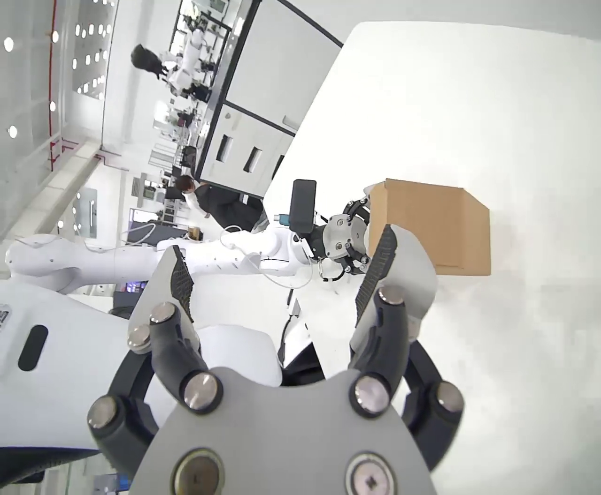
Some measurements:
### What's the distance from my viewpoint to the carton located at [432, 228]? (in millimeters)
Roughly 220 mm from the viewpoint.

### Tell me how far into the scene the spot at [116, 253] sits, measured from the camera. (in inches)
I'd estimate 20.1 in.

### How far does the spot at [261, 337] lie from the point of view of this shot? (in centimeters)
Roughly 57.5 cm from the viewpoint.

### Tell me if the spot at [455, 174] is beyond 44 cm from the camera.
No.

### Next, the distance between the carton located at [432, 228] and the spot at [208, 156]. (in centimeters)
Somewhere around 102.8 cm.

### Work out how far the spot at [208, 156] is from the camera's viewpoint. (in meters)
About 1.031 m from the camera.

